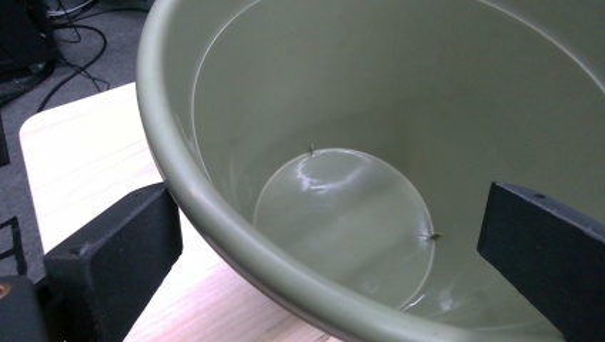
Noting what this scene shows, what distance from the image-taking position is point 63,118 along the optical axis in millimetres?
330

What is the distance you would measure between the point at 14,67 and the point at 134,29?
0.517 meters

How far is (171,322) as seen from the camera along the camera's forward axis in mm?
237

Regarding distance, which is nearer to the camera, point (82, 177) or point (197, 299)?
point (197, 299)

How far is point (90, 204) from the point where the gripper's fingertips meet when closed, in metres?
0.266

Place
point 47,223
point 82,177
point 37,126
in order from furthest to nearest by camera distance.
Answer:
point 37,126 > point 82,177 > point 47,223

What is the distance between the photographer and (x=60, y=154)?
1.008 feet

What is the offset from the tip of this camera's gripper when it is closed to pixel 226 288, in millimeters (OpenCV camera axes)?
(-72, 88, 139)

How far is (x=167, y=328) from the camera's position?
0.769 feet

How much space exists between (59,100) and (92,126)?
119.3 centimetres

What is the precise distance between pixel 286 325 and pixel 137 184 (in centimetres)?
18.9

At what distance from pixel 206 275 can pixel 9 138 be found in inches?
52.27

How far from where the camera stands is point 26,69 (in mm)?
1246

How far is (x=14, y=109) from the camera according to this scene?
1.188 metres

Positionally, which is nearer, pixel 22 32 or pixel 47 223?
pixel 47 223

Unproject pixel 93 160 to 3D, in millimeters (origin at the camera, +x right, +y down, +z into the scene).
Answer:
(-208, -11, 306)

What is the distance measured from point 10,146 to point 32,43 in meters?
0.385

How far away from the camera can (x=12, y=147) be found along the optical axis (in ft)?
3.617

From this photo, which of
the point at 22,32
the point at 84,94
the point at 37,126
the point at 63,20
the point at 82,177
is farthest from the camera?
the point at 63,20

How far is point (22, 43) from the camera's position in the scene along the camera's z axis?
3.630ft

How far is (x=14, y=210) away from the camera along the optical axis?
3.228 ft

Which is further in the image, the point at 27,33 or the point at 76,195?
the point at 27,33

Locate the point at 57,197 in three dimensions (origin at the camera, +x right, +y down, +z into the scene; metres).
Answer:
(-0.226, 0.024, 0.284)

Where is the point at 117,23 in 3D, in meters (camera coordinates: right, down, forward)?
(-0.894, -0.716, 1.485)

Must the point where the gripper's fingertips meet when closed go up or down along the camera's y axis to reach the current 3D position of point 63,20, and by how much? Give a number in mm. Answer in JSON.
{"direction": "up", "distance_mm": 723}

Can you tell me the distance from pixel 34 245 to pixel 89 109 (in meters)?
0.880
